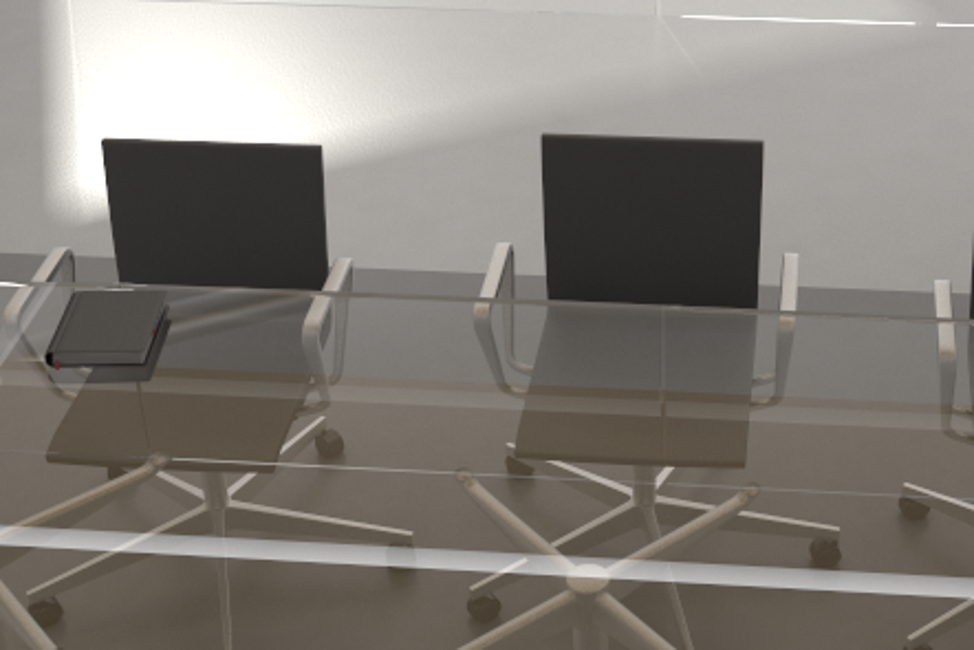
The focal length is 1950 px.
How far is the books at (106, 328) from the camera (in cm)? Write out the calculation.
Opposite edges: (55, 329), (162, 327)
True size ≈ 17.7 cm
Size in pixels = √((162 - 55)² + (329 - 327)²) = 107 px
Distance from the camera = focal length × true size / size in pixels = 1950 × 17.7 / 107 = 322.6 cm
